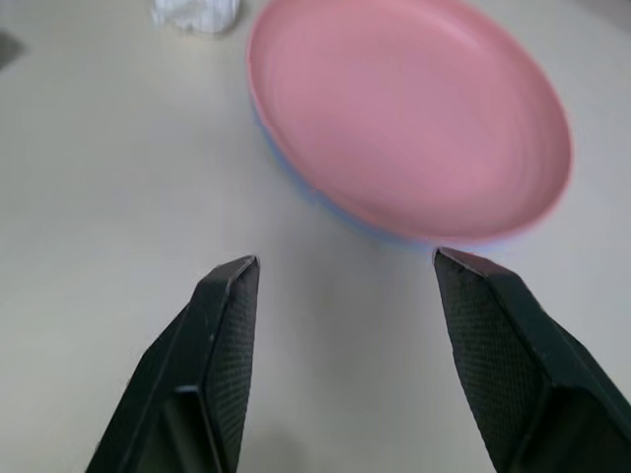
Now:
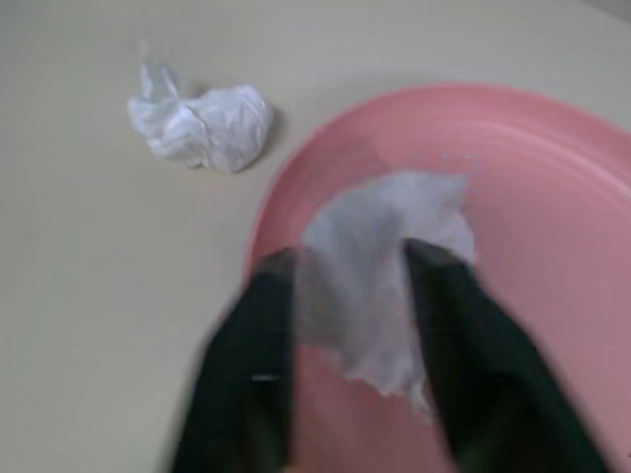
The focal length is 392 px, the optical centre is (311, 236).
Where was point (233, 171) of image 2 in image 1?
[215, 32]
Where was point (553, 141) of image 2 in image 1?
[432, 15]
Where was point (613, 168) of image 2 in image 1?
[468, 32]
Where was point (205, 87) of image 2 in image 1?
out of view
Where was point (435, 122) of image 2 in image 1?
out of view
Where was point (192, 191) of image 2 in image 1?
[188, 44]
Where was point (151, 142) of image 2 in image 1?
[158, 0]
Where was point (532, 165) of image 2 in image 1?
[420, 31]
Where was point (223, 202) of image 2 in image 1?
[212, 51]
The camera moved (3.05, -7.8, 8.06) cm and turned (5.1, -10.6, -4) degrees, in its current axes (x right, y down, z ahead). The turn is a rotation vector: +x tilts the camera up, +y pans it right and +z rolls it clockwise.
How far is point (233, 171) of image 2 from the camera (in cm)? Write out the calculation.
Match in image 1: (215, 32)
Lens distortion: small
Without the rotation = (215, 32) rotated by (-5.1, 10.6, 4) degrees = (304, 75)
Disparity in y = 75 - 171 = -96 px
Pixels from centre = 75 - 236 = -161 px
Depth = (focal length × move down - pixels from centre × move ahead) / disparity = (392 × (-7.8) - (-161) × 8.06) / (-96) = (-3057.6 - (-1297.66)) / (-96) = -1759.94 / (-96) = 18.3 cm
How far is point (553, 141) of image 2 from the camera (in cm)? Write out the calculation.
Match in image 1: (432, 15)
Lens distortion: small
Without the rotation = (432, 15) rotated by (-5.1, 10.6, 4) degrees = (524, 55)
Disparity in y = 55 - 141 = -86 px
Pixels from centre = 55 - 236 = -181 px
Depth = (focal length × move down - pixels from centre × move ahead) / disparity = (392 × (-7.8) - (-181) × 8.06) / (-86) = (-3057.6 - (-1458.86)) / (-86) = -1598.74 / (-86) = 18.6 cm
